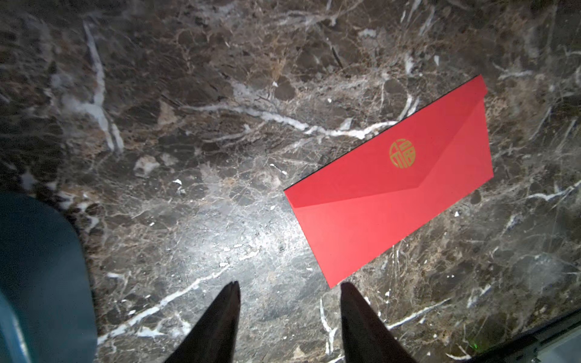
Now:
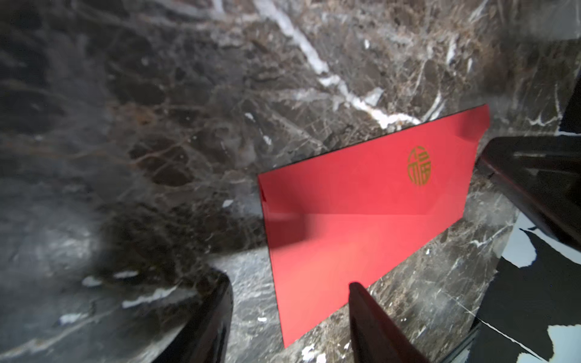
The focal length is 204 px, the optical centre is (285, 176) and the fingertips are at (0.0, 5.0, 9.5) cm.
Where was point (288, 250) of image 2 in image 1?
[313, 227]
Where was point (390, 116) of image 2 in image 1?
[364, 129]
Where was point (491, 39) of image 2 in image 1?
[456, 29]
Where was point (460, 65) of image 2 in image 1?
[425, 66]
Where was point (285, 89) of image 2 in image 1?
[287, 145]
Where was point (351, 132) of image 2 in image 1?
[336, 150]
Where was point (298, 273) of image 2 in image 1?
[325, 240]
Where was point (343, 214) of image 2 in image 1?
[344, 200]
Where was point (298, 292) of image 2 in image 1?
[329, 252]
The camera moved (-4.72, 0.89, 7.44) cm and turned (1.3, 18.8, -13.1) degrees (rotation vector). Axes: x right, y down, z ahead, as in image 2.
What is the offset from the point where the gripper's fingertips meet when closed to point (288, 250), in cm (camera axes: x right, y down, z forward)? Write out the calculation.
In image 1: (313, 227)
Lens distortion: small
Without the rotation = (313, 227) rotated by (-1.3, -18.8, 13.1) degrees = (233, 230)
Shift in x = 233 - 288 = -55 px
Pixels from centre = 233 - 285 = -52 px
Depth = (focal length * move right - pixels from centre * move ahead) / shift = (204 * (-4.72) - (-52) * 7.44) / (-55) = (-962.88 - (-386.88)) / (-55) = -576 / (-55) = 10.5 cm
Right of the camera ~ 0.1 cm
Down from the camera ~ 3.6 cm
Offset = (right, down, depth) - fingertips = (0.1, 3.6, 10.5) - (0.0, 5.0, 9.5) = (0.1, -1.4, 1.0) cm
Would closing now pinch that exact spot? no
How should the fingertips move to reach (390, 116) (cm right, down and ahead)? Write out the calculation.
In image 1: (364, 129)
Lens distortion: small
Without the rotation = (364, 129) rotated by (-1.3, -18.8, 13.1) degrees = (301, 147)
Shift in x = 301 - 390 = -89 px
Pixels from centre = 301 - 285 = 16 px
Depth = (focal length * move right - pixels from centre * move ahead) / shift = (204 * (-4.72) - 16 * 7.44) / (-89) = (-962.88 - 119.04) / (-89) = -1081.92 / (-89) = 12.2 cm
Right of the camera ~ 6.3 cm
Down from the camera ~ -3.3 cm
Offset = (right, down, depth) - fingertips = (6.3, -3.3, 12.2) - (0.0, 5.0, 9.5) = (6.3, -8.3, 2.7) cm
Would closing now pinch that exact spot? no
